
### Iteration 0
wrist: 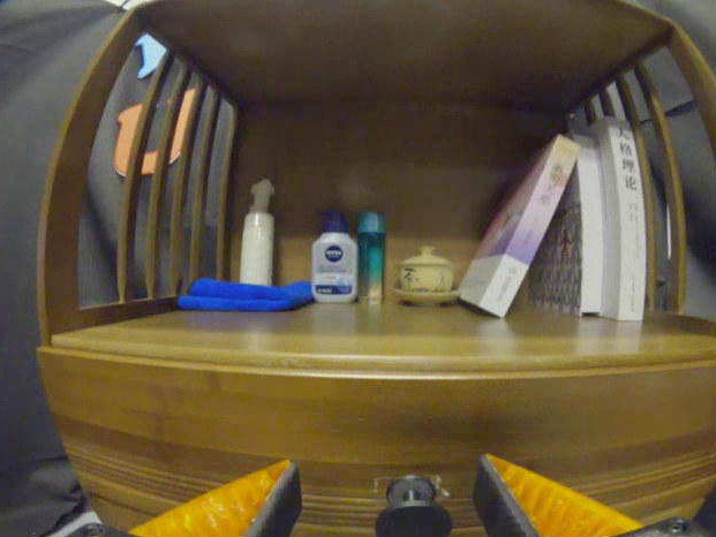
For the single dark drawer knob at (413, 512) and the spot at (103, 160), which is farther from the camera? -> The spot at (103, 160) is the more distant one.
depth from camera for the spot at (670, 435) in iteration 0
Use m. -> The spot at (670, 435) in iteration 0 sits about 0.151m away.

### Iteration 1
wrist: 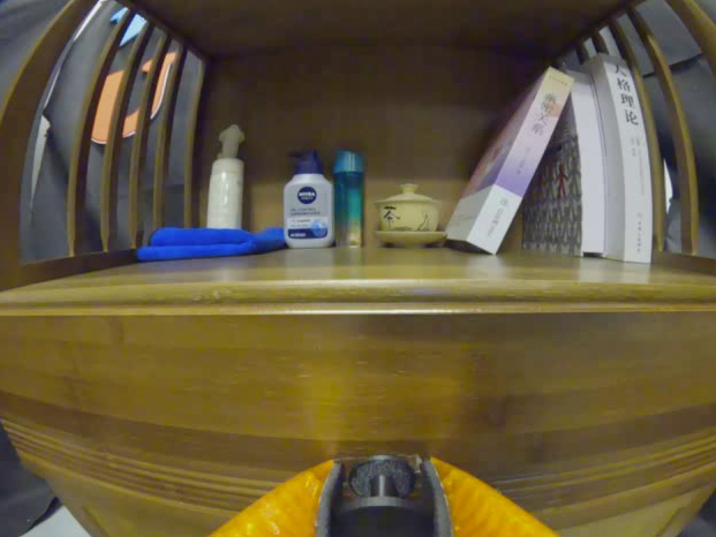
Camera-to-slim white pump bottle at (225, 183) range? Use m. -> It's about 0.442m away.

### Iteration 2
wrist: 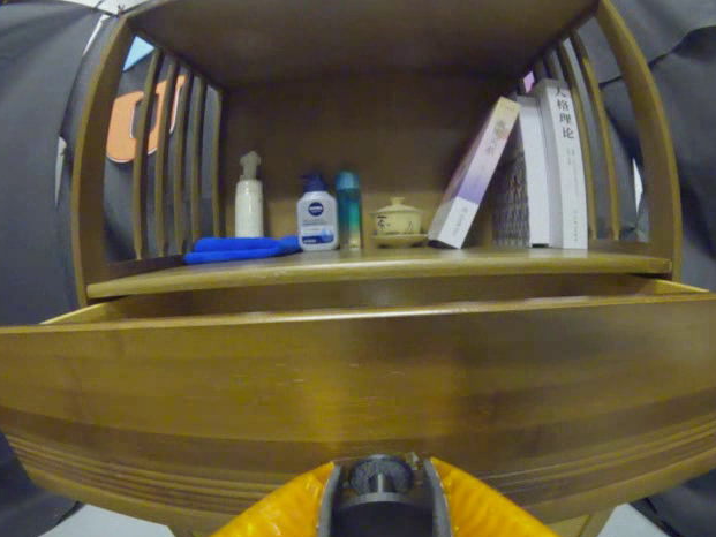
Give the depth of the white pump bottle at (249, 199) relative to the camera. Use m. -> Close to 0.562m.

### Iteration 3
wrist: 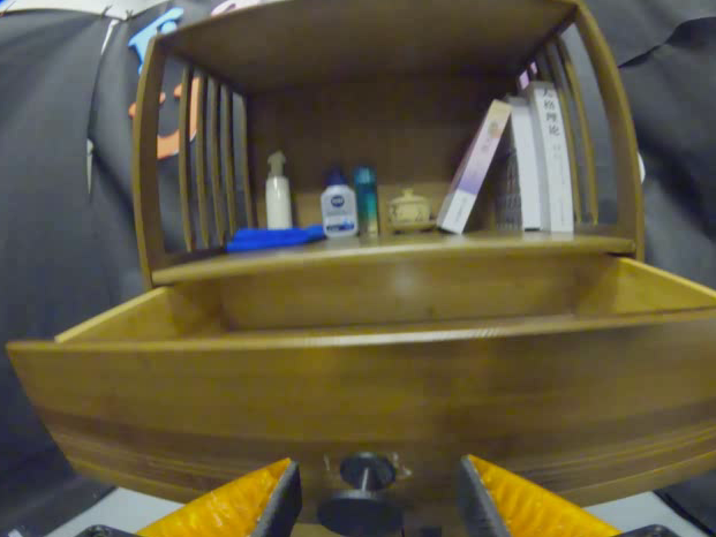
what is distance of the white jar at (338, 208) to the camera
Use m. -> It's roughly 0.644m from the lens.
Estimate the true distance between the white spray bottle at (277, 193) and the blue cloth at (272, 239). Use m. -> Best guess: 0.135m.

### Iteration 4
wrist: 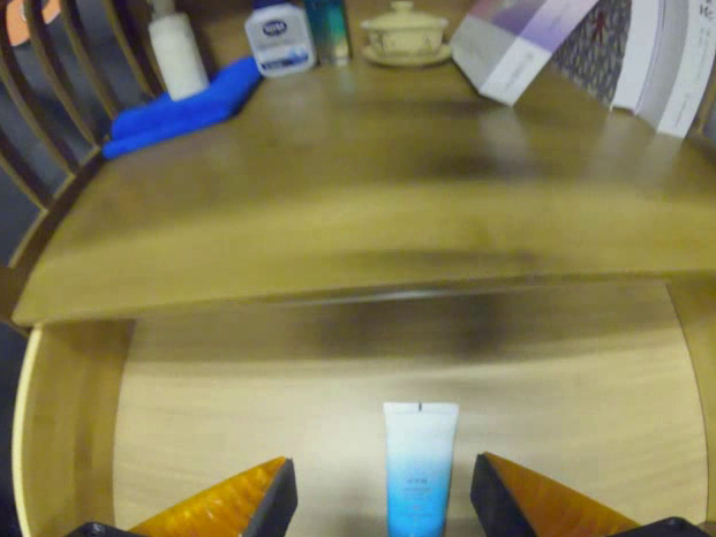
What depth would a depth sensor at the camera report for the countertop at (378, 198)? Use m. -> Close to 0.182m.
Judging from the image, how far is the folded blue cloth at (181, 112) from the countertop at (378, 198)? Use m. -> They're about 0.225m apart.
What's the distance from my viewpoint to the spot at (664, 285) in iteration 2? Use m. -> About 0.222m.
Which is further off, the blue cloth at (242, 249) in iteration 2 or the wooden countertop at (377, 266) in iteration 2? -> That's the blue cloth.
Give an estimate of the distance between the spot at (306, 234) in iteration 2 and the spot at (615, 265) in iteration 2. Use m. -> Roughly 0.430m.
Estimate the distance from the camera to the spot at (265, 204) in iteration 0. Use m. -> 0.521m.
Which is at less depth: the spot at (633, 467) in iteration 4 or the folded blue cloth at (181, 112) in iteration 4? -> That's the spot at (633, 467) in iteration 4.
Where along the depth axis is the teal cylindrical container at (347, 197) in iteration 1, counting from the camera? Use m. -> Maybe 0.461m.
